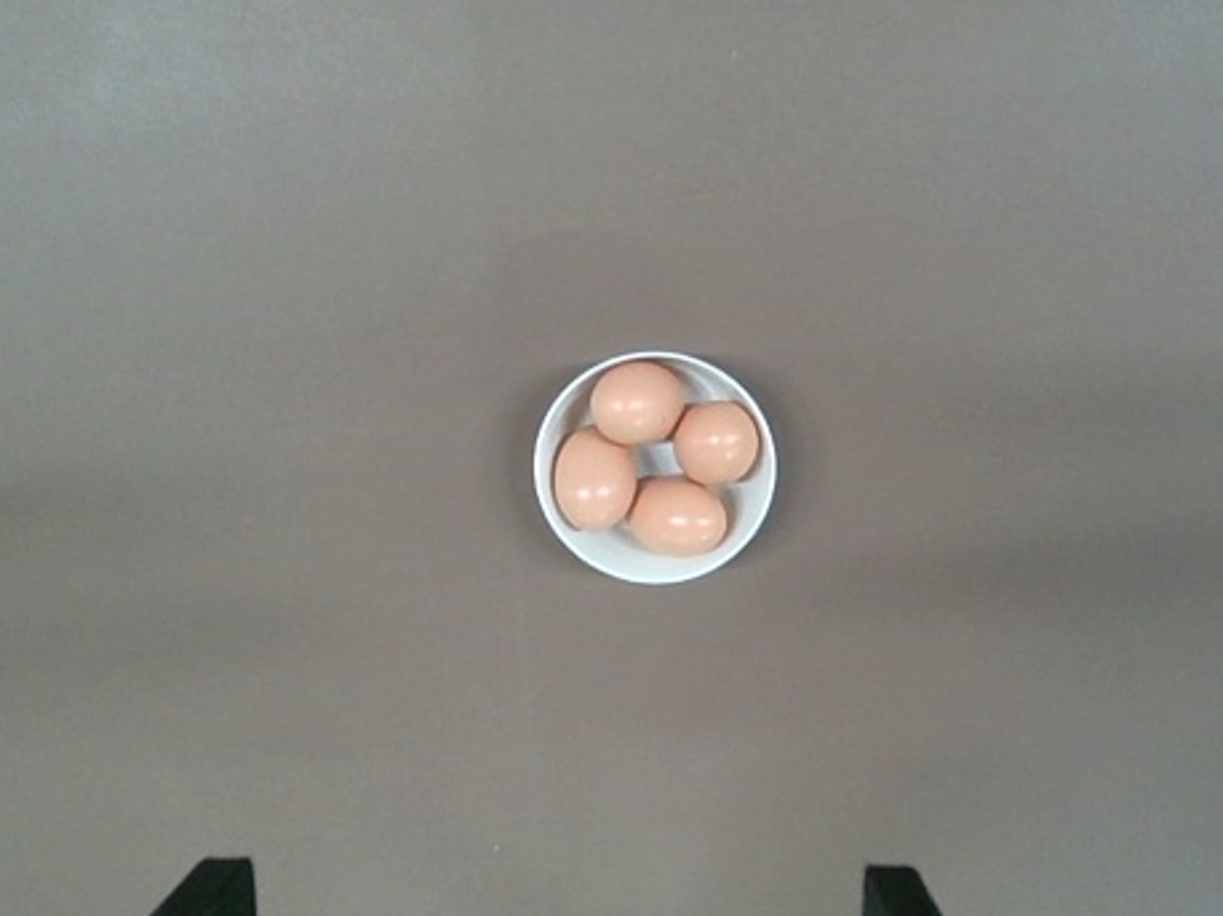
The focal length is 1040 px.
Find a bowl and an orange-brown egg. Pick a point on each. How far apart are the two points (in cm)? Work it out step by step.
Bowl: at (615, 554), depth ≈ 53.3 cm
Orange-brown egg: at (679, 514), depth ≈ 51.3 cm
Offset in the image plane ≈ 3.8 cm
Depth offset = 53.3 − 51.3 = 2.0 cm
Distance = √(offset in the image plane² + depth offset²) = √(3.8² + 2.0²) = 4.3 cm
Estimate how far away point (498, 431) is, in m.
0.555
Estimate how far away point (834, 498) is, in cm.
56.0
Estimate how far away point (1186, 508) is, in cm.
55.5
